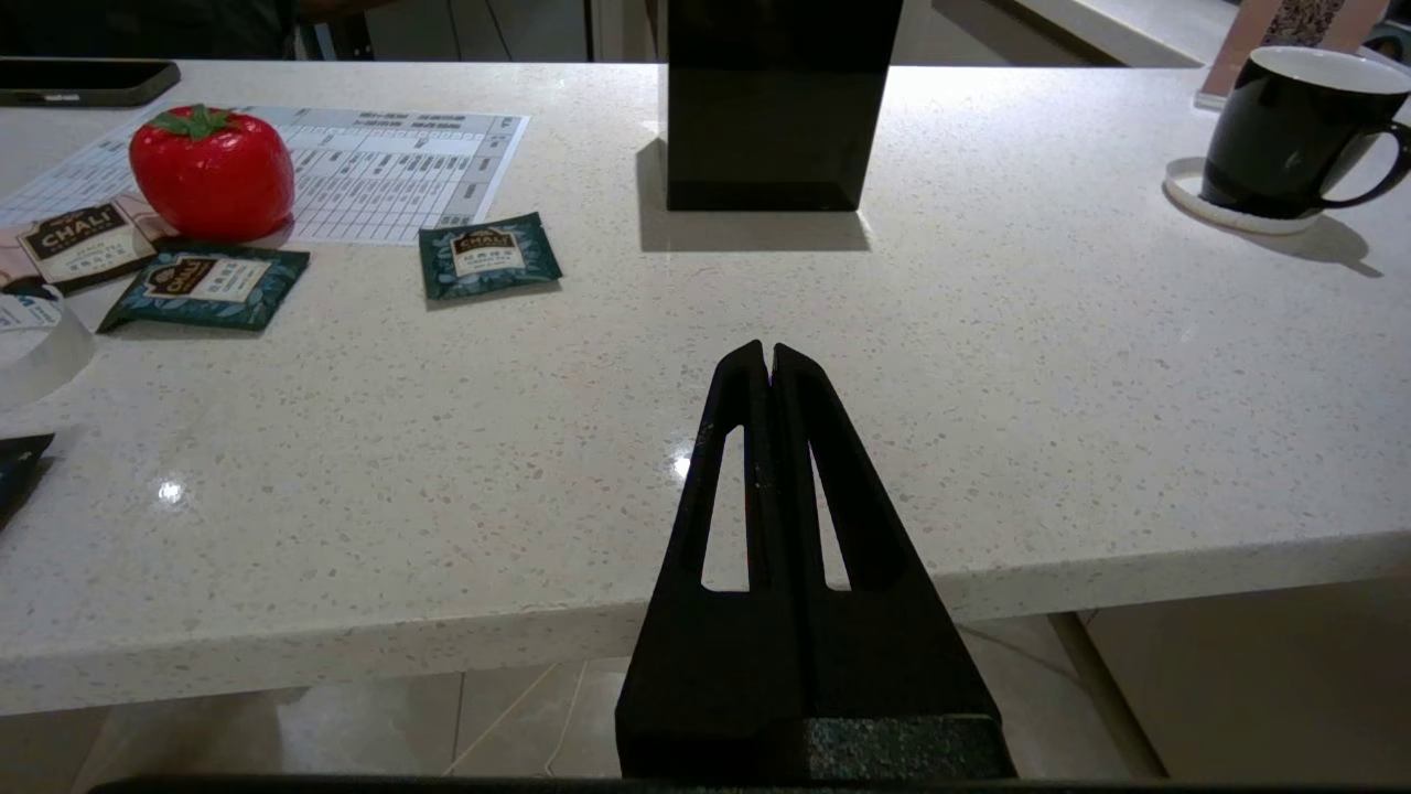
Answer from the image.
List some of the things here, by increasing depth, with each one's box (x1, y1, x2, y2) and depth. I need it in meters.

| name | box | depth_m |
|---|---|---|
| white tape roll | [0, 287, 95, 410] | 0.329 |
| green tea packet | [99, 240, 310, 331] | 0.368 |
| red tomato | [129, 105, 294, 243] | 0.381 |
| green tea packet | [419, 213, 561, 300] | 0.400 |
| black box | [658, 0, 902, 211] | 0.424 |
| black mug | [1200, 46, 1411, 218] | 0.444 |
| white coaster | [1163, 157, 1321, 235] | 0.521 |
| black smartphone | [0, 58, 180, 107] | 0.594 |

